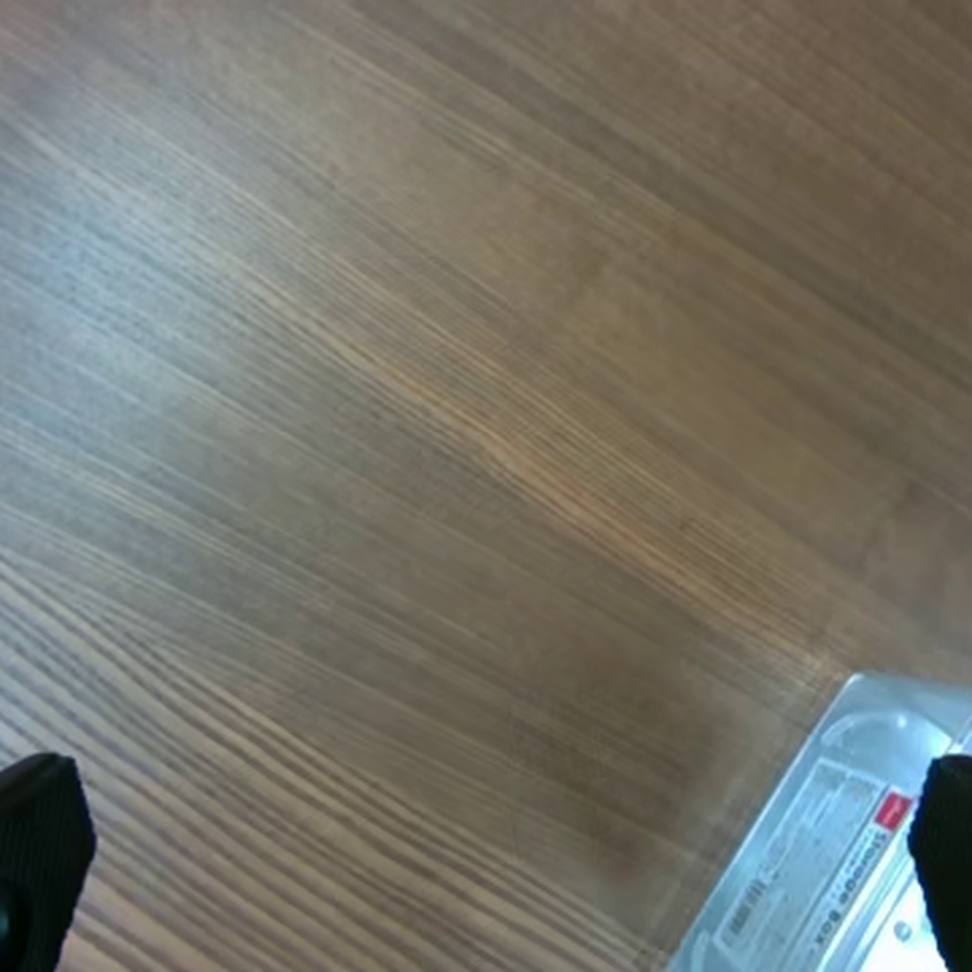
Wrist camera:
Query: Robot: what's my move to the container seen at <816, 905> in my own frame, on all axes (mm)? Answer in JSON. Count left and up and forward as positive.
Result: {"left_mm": -95, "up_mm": -162, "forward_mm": 114}
